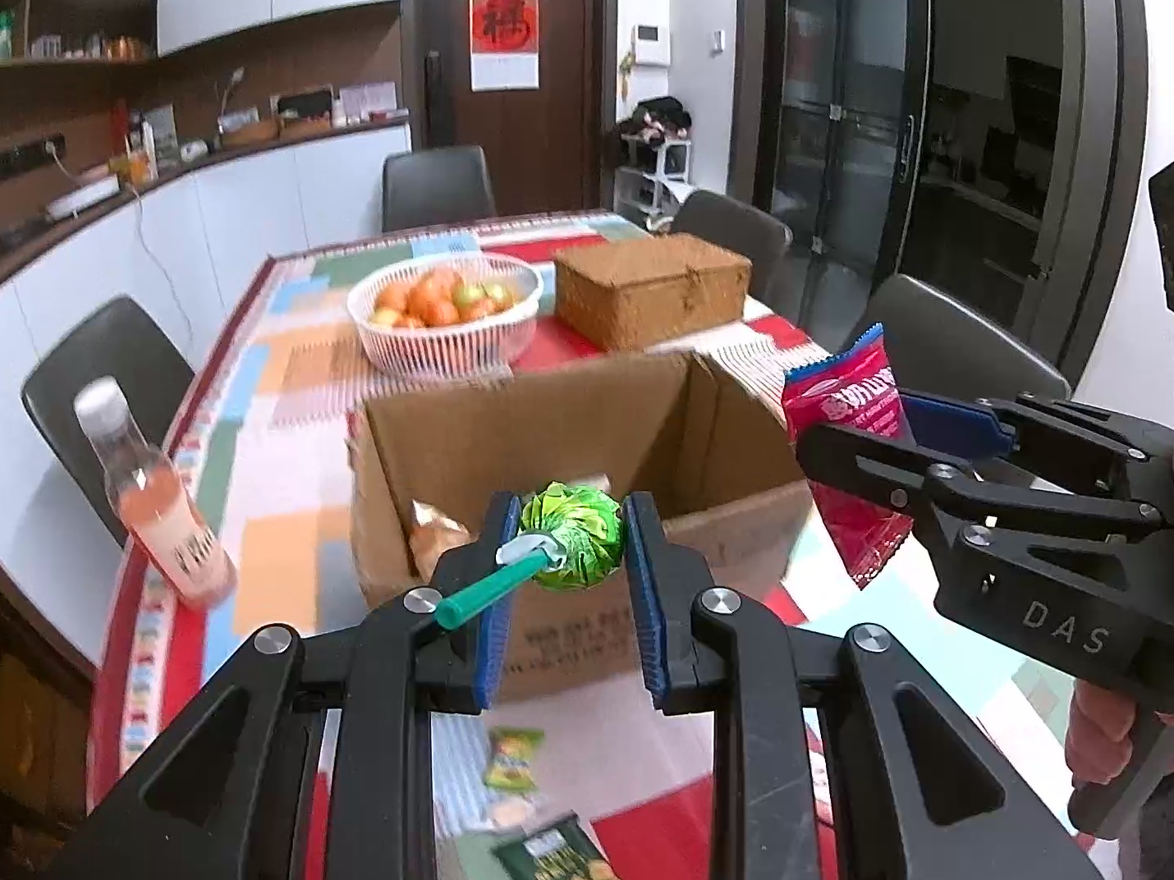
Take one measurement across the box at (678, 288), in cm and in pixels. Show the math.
Physical span ≈ 27.9 cm
Edges: (555, 303), (749, 281)
Span in pixels = √((749 - 555)² + (303 - 281)²) = 195 px
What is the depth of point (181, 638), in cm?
26.6
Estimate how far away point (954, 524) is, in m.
0.085
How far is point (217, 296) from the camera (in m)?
1.609
